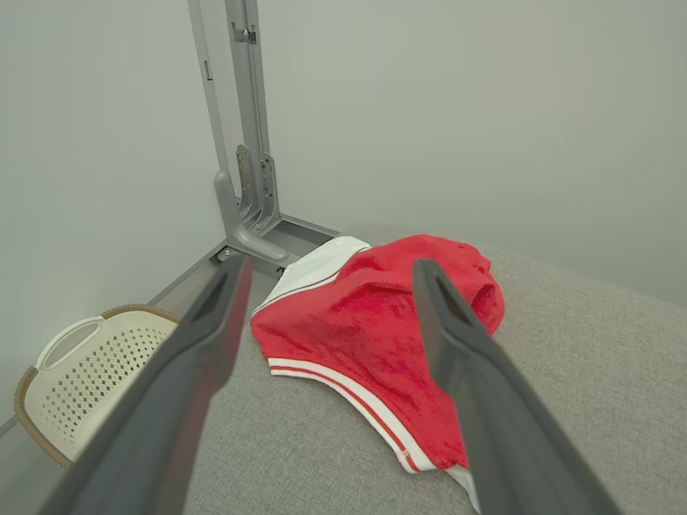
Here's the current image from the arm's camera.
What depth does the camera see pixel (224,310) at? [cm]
8.5 centimeters.
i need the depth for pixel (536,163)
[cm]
65.5 centimeters, roughly.
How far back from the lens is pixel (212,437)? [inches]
Around 12.0 inches.
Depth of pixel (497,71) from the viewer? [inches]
Roughly 23.7 inches.
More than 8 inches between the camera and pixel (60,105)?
yes
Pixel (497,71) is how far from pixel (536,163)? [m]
They're about 0.158 meters apart.
